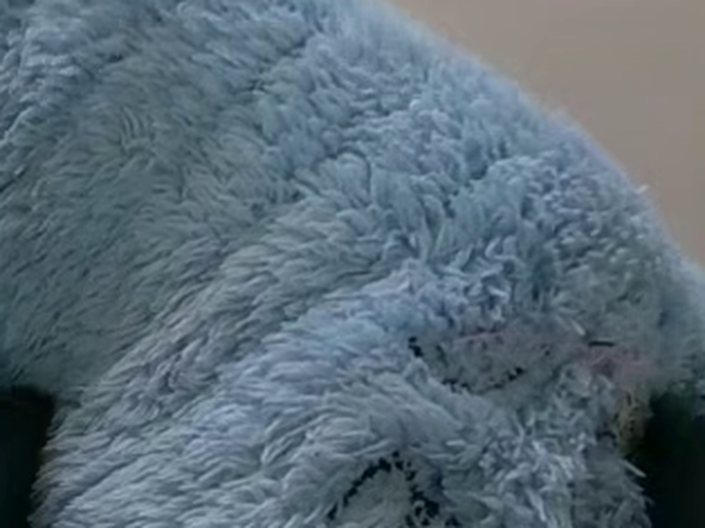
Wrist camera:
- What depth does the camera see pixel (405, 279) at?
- 0.079 metres
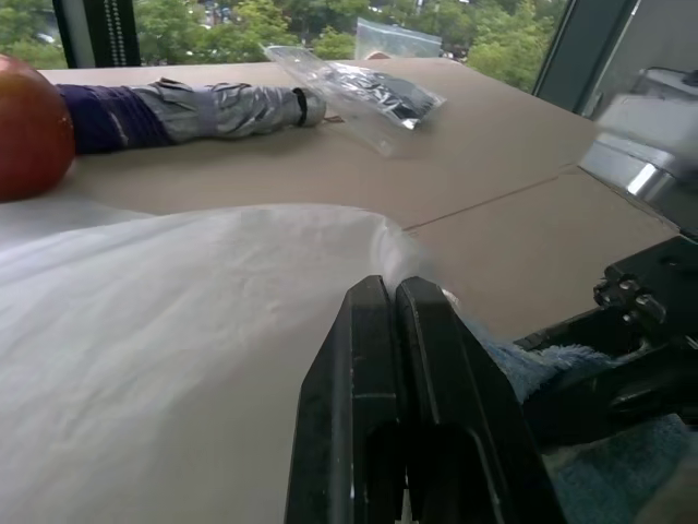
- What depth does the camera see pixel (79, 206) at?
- 0.262 metres
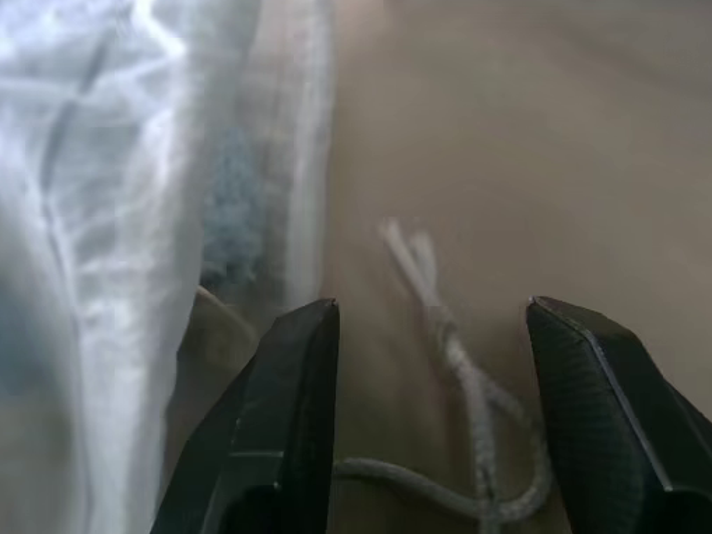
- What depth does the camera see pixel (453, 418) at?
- 0.095 metres
